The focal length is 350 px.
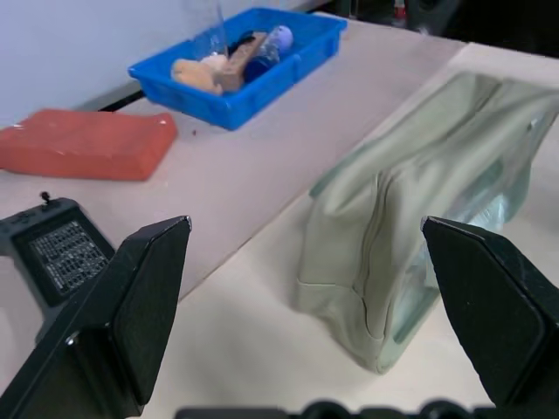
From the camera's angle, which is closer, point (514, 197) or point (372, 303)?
point (372, 303)

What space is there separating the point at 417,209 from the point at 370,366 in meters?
0.146

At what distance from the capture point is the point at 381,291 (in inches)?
8.12

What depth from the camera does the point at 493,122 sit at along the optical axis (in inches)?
9.61

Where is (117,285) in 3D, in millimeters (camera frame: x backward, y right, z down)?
(-64, -30, 14)

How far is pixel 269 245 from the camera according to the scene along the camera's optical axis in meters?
0.372

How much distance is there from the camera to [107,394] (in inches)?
2.42

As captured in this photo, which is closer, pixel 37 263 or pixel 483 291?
pixel 483 291

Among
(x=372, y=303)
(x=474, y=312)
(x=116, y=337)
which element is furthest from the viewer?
(x=372, y=303)

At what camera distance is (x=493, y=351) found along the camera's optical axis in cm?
7.2

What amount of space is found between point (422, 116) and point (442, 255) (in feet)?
0.665

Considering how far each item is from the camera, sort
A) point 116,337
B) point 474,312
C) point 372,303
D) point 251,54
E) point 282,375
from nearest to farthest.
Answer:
point 116,337 < point 474,312 < point 372,303 < point 282,375 < point 251,54

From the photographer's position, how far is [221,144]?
514 mm

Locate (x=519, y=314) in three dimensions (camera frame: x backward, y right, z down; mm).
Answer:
(-65, 47, 20)

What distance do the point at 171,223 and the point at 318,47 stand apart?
0.609 meters

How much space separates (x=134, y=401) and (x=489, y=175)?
0.896 ft

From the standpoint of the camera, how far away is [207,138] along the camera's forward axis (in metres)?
0.529

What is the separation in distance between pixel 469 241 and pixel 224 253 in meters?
0.309

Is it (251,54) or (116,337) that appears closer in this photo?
(116,337)

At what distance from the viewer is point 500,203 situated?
0.988ft

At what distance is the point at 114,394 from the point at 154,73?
64.5 centimetres

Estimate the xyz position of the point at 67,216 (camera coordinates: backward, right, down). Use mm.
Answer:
(-394, -240, 6)

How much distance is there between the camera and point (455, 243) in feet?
0.293
